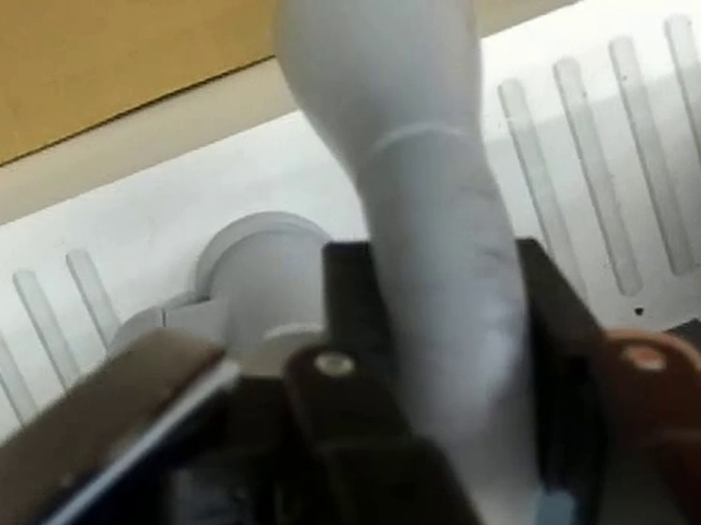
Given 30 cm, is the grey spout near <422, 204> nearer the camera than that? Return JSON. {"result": true}
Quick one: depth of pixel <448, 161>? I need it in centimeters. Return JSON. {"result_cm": 16}
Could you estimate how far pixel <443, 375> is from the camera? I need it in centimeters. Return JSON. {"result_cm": 13}
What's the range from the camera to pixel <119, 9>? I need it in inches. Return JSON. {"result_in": 16}
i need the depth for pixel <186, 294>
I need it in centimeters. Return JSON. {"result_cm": 36}
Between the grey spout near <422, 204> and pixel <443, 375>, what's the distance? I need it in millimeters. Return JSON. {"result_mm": 33}
